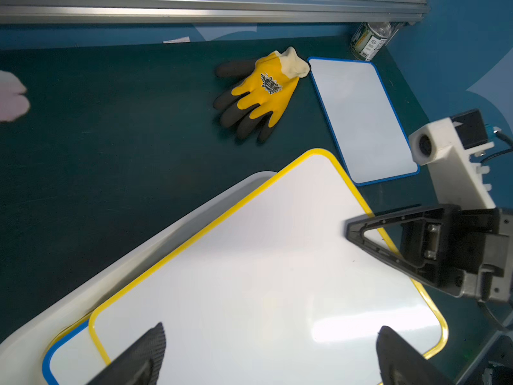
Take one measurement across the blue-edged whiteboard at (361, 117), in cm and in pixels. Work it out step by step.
Real size ≈ 28.7 cm
Opposite edges: (337, 59), (387, 179)
Size in the image = √((387 - 337)² + (179 - 59)²) = 130 px
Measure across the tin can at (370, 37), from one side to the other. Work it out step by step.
Real size ≈ 6.7 cm
Opposite edges: (358, 28), (381, 46)
Size in the image = √((381 - 358)² + (46 - 28)²) = 29 px
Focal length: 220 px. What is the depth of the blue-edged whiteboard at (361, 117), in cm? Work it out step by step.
Distance from the camera = focal length × real size / size in the image = 220 × 28.7 / 130 = 48.6 cm
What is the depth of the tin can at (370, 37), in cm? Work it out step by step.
Distance from the camera = focal length × real size / size in the image = 220 × 6.7 / 29 = 50.8 cm
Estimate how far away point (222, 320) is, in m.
0.218
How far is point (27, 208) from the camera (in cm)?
25.5
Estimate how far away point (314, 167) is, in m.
0.220
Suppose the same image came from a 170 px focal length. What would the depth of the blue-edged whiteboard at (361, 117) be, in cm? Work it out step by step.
Distance from the camera = focal length × real size / size in the image = 170 × 28.7 / 130 = 37.5 cm
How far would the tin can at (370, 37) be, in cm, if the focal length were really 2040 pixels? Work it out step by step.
Distance from the camera = focal length × real size / size in the image = 2040 × 6.7 / 29 = 471.3 cm
